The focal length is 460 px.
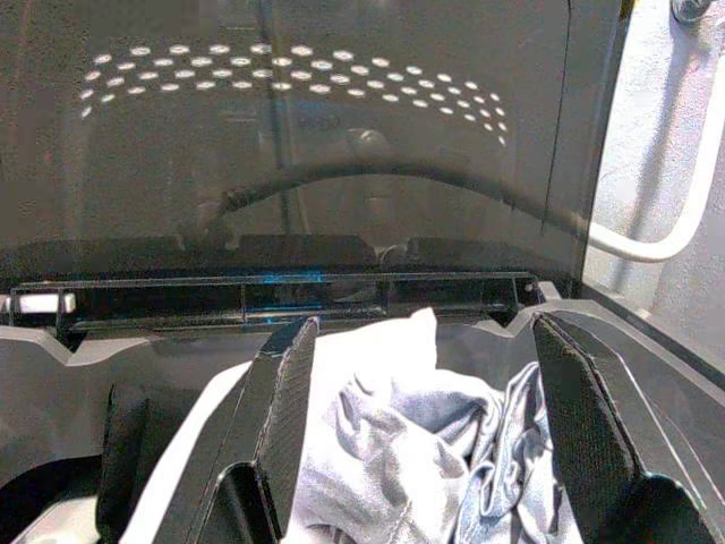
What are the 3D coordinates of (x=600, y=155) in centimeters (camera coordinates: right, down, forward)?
(18.6, -9.4, 36.2)

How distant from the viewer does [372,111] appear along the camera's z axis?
0.32m

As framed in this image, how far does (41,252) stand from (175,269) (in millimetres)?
82

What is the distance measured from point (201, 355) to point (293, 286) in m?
0.08

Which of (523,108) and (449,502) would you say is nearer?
(449,502)

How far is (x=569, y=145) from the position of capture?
0.35 metres

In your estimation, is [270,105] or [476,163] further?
[476,163]

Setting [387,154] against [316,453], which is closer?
[316,453]

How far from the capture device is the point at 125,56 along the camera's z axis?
0.27 metres

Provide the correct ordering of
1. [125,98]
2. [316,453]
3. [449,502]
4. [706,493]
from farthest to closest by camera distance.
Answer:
1. [125,98]
2. [316,453]
3. [449,502]
4. [706,493]

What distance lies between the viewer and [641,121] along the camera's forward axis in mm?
616

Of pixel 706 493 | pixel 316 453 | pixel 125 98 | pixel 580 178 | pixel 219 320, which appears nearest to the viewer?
pixel 706 493

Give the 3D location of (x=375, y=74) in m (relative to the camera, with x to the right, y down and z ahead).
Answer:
(0.006, -0.134, 0.306)

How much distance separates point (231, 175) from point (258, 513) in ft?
0.88

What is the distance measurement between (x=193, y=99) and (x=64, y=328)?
16.9 centimetres

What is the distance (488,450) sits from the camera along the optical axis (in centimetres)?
21.8

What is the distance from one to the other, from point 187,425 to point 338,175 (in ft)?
0.63

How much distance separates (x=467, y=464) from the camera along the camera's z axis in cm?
21.3

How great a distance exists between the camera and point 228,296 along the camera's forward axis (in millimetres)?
322

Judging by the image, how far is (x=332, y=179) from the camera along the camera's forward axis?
32.8 cm

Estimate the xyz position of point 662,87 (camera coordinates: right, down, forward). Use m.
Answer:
(0.393, -0.248, 0.604)

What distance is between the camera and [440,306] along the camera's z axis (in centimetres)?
36.1

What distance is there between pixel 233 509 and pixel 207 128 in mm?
272
